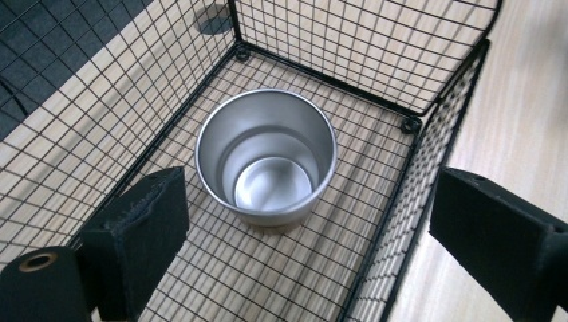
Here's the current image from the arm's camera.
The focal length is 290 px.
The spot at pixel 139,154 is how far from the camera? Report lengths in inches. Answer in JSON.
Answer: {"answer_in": 10.0}
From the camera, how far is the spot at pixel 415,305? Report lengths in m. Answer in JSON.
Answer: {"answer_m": 0.211}
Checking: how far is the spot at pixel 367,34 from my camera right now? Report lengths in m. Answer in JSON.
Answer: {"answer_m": 0.322}
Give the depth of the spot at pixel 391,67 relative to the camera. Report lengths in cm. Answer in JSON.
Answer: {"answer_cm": 30.1}
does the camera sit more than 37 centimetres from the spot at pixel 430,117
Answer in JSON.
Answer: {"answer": false}
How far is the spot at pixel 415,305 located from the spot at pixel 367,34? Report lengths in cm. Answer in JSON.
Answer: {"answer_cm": 27.0}
